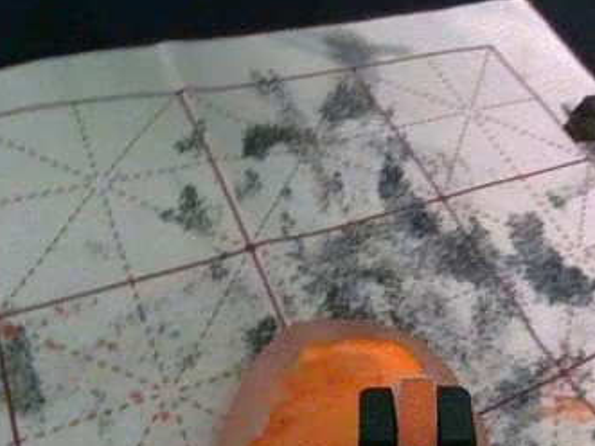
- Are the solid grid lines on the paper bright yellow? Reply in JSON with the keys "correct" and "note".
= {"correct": false, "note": "The solid grid lines are a dark reddish colour, not bright yellow."}
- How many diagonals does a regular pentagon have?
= Five diagonals
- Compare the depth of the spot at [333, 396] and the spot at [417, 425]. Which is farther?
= spot at [333, 396]
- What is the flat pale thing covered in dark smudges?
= It is a sheet of paper printed with a grid.
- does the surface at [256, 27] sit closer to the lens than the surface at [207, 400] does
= No.
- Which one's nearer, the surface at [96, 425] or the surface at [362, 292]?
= surface at [96, 425]
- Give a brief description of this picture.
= A gripper's dark jaws are seen above a rounded orange object with a pale rim, with a smudged sheet of grid paper behind it against a dark background.
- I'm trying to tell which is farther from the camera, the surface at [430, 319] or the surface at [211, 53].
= surface at [211, 53]
